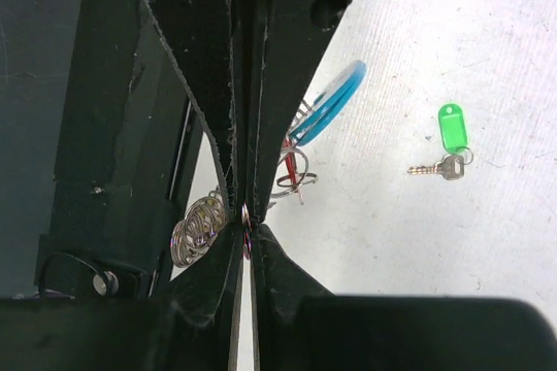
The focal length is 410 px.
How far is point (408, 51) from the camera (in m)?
0.391
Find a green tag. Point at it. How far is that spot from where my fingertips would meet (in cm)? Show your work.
Where the fingertips would meet: at (246, 232), depth: about 14.9 cm
Green tag: at (450, 115), depth: about 39.3 cm
Forward = object depth - fingertip depth = 39.3 - 14.9 = 24.4 cm
Right of the fingertips: about 19.4 cm
Down from the fingertips: about -8.2 cm
Straight-line distance = sqrt(forward^2 + right^2 + down^2) = sqrt(24.4^2 + 19.4^2 + (-8.2)^2) = 32.2 cm
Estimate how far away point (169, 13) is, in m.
0.080
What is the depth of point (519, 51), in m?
0.379
